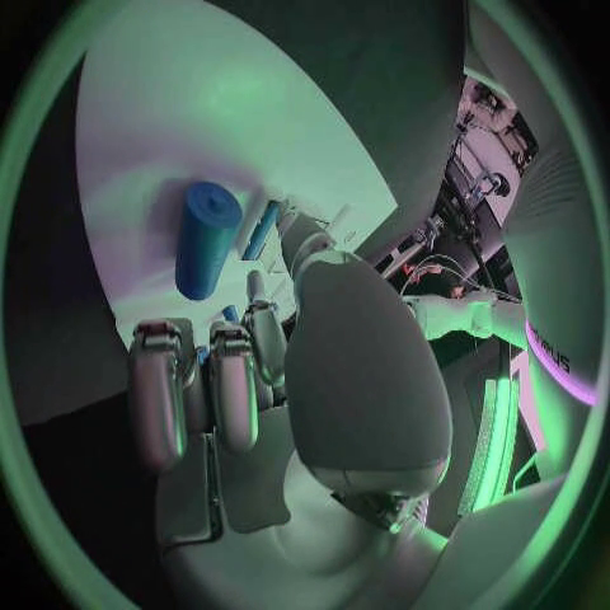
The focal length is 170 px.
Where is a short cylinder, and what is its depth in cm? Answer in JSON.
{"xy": [203, 237], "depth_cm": 7.8}
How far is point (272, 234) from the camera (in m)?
0.146
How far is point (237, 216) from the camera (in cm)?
9.0
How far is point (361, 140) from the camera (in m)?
0.120
